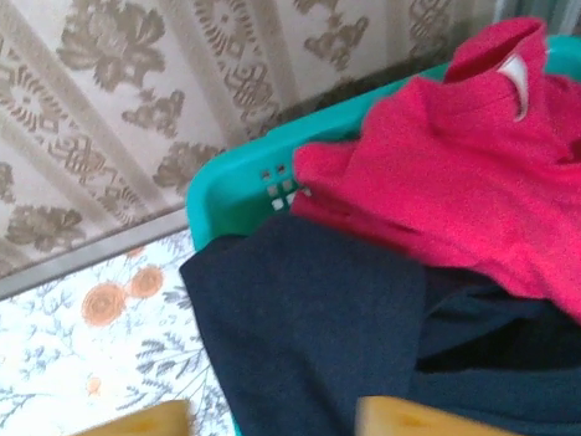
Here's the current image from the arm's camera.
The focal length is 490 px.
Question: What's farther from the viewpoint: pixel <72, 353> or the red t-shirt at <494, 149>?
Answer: It would be pixel <72, 353>.

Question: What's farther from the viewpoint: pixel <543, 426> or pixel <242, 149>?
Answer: It would be pixel <242, 149>.

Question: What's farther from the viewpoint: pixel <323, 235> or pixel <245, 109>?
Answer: It would be pixel <245, 109>.

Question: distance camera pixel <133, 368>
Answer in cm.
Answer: I'd say 36.2 centimetres.

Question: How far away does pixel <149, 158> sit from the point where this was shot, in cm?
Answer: Roughly 38.9 centimetres from the viewpoint.

